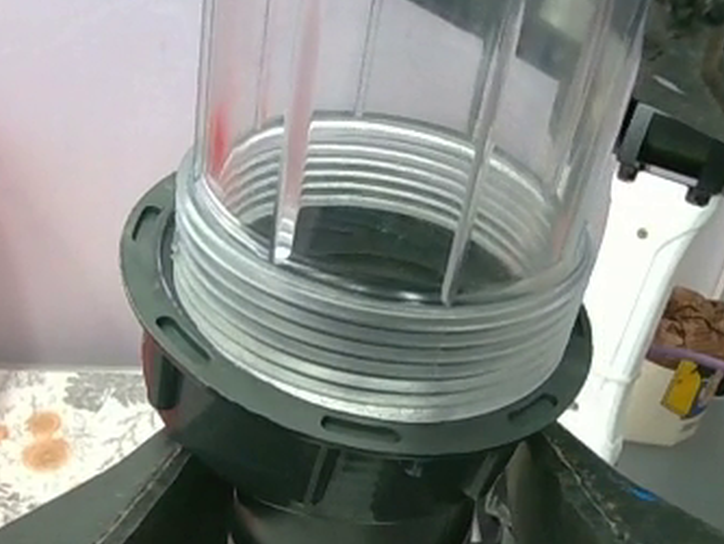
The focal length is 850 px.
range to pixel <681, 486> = 741 millimetres.
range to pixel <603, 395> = 542 millimetres.
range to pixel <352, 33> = 84 millimetres.
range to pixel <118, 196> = 772 millimetres.
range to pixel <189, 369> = 100 millimetres.
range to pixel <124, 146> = 747 millimetres.
